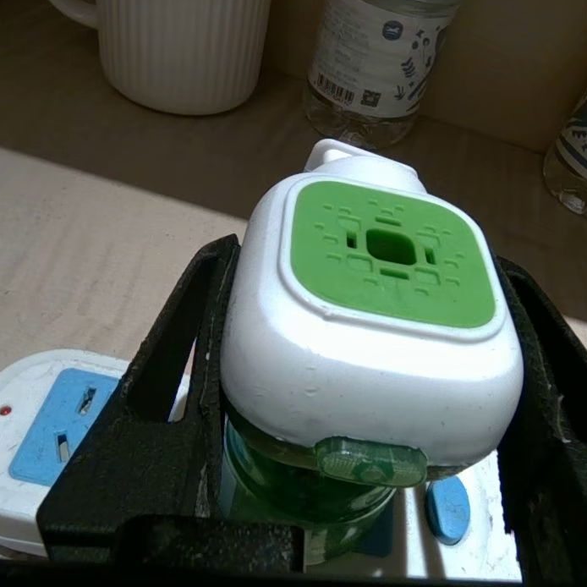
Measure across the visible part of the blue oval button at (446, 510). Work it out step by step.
Real span ≈ 1.4 cm
Endpoints: (427, 514), (470, 507)
Span in the image = √((470 - 427)² + (514 - 507)²) = 44 px
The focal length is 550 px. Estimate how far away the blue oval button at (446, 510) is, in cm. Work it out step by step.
Depth = focal length · real span / span in the image = 550 · 1.4 / 44 = 17.5 cm
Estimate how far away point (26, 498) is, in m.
0.13
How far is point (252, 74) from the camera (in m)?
0.32
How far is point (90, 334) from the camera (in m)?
0.20
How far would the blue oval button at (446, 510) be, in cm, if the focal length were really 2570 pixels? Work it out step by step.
Depth = focal length · real span / span in the image = 2570 · 1.4 / 44 = 81.8 cm
